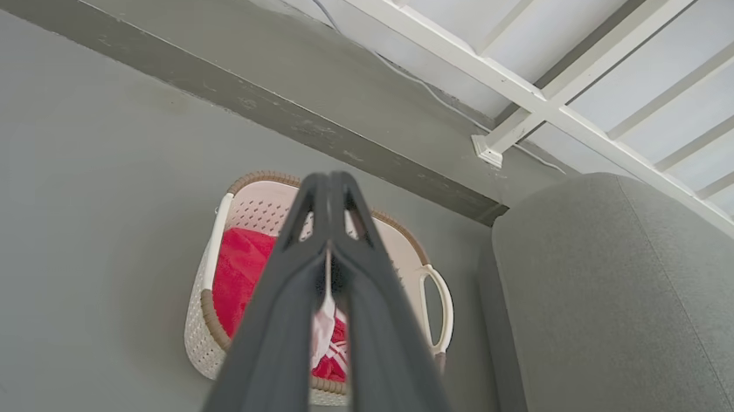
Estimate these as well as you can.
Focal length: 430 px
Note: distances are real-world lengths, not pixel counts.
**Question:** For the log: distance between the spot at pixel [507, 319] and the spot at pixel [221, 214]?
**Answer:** 479 millimeters

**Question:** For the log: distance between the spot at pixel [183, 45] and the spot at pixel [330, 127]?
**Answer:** 285 millimeters

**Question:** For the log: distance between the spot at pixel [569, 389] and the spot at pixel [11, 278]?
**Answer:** 650 millimeters

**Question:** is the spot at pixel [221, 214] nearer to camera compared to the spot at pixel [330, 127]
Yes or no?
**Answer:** Yes

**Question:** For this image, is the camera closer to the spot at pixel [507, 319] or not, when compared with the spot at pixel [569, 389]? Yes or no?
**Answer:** No

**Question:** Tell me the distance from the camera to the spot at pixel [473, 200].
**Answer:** 930 millimeters

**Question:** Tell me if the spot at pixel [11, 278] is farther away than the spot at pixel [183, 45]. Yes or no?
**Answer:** No

